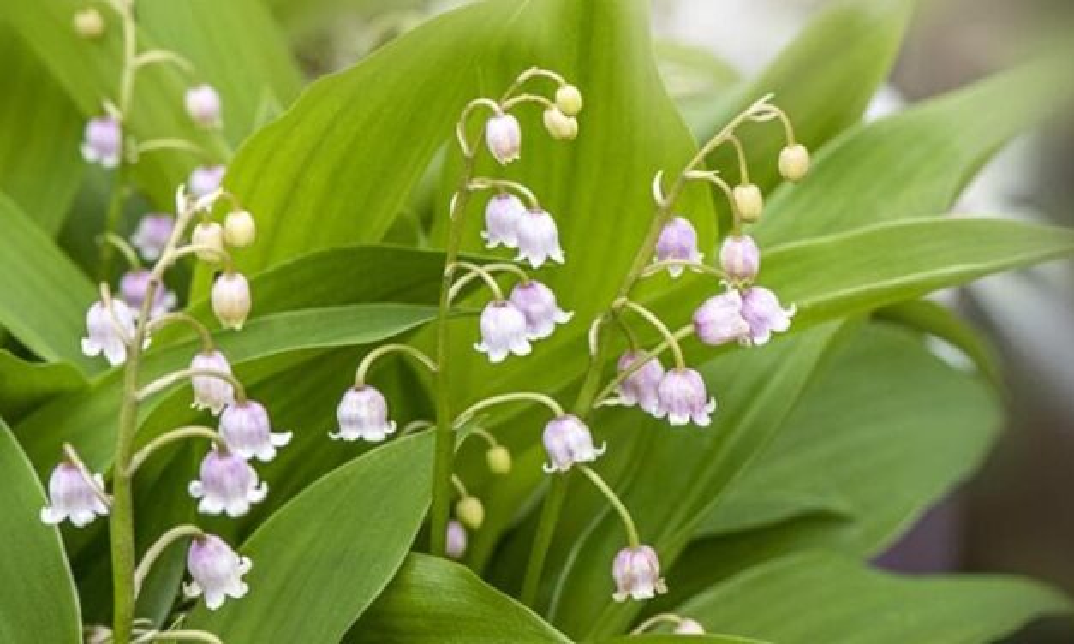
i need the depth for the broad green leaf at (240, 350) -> The estimated depth of the broad green leaf at (240, 350) from the camera is 11.3 in.
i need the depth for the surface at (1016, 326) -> The estimated depth of the surface at (1016, 326) from the camera is 17.3 in.
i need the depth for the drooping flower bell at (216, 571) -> The estimated depth of the drooping flower bell at (216, 571) from the camera is 10.1 in.
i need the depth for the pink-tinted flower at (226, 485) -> The estimated depth of the pink-tinted flower at (226, 485) from the camera is 10.1 in.
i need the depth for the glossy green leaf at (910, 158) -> The estimated depth of the glossy green leaf at (910, 158) from the camera is 13.2 in.
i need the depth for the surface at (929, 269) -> The estimated depth of the surface at (929, 269) from the camera is 11.5 in.
